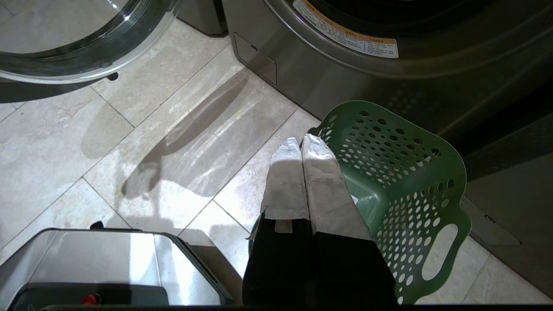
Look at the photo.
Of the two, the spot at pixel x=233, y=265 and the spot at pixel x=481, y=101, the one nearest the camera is the spot at pixel x=481, y=101.
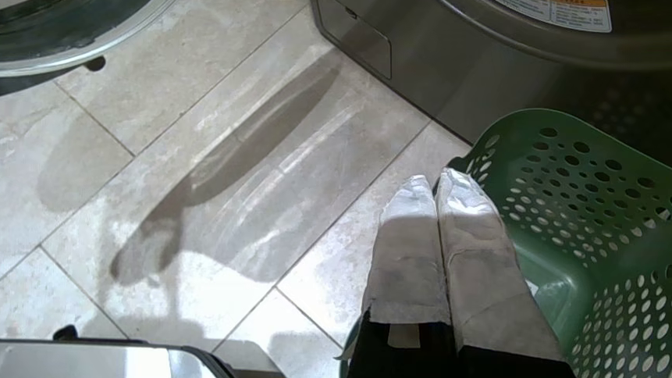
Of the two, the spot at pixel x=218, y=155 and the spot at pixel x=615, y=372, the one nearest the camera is the spot at pixel x=615, y=372.
